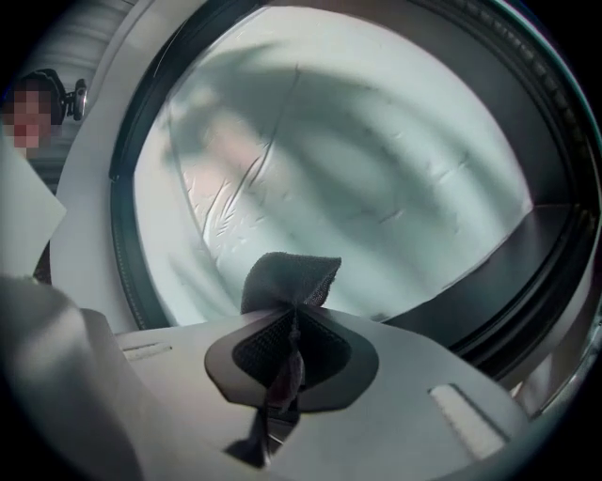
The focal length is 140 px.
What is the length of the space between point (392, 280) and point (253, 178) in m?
0.167

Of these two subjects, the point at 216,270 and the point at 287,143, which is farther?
the point at 216,270

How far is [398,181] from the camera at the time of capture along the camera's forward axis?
0.093 metres

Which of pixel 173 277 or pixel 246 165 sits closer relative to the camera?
pixel 246 165

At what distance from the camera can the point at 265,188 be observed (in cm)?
13.6

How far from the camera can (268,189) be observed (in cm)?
13.5

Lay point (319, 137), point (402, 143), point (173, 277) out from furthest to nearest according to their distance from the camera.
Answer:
point (173, 277), point (319, 137), point (402, 143)

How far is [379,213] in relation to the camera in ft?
0.335

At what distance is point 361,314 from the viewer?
11.9 cm

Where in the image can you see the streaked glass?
[357, 159]

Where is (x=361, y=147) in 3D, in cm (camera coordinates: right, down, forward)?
(4.9, -7.4, 9.9)

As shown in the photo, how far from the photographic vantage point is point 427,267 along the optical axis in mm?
95

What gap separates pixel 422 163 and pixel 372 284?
108mm

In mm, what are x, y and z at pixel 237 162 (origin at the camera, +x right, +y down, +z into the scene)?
(-75, -88, 147)

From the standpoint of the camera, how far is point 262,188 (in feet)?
0.450

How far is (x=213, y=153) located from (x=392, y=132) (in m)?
0.213

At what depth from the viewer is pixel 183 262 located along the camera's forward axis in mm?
218

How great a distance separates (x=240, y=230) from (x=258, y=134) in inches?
4.32

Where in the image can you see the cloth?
(292, 277)
